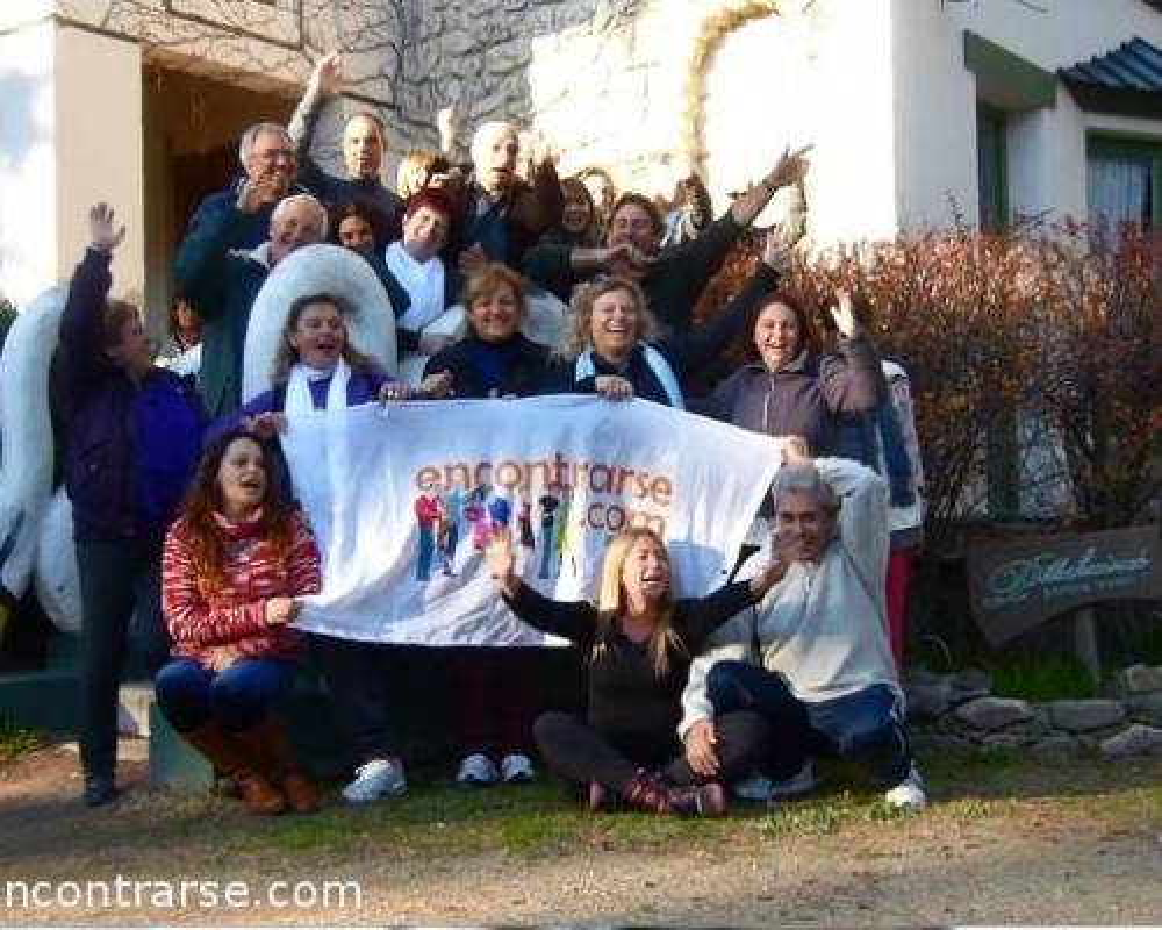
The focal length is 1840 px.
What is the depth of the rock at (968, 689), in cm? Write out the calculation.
Endpoints: (949, 687), (992, 687)
True size ≈ 17.1 cm
Size in the image = 992 − 949 = 43 px
Distance = focal length × true size / size in the image = 1840 × 17.1 / 43 = 731.7 cm
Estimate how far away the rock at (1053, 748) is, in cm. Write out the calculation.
Endpoints: (1031, 749), (1080, 746)
True size ≈ 19.6 cm
Size in the image = √((1080 − 1031)² + (749 − 746)²) = 49 px
Distance = focal length × true size / size in the image = 1840 × 19.6 / 49 = 736.0 cm
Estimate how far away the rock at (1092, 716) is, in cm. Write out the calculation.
Endpoints: (1049, 717), (1126, 714)
True size ≈ 30.4 cm
Size in the image = √((1126 − 1049)² + (717 − 714)²) = 77 px
Distance = focal length × true size / size in the image = 1840 × 30.4 / 77 = 726.4 cm
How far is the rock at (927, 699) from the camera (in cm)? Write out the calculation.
Endpoints: (906, 702), (949, 702)
True size ≈ 17.0 cm
Size in the image = 949 − 906 = 43 px
Distance = focal length × true size / size in the image = 1840 × 17.0 / 43 = 727.4 cm
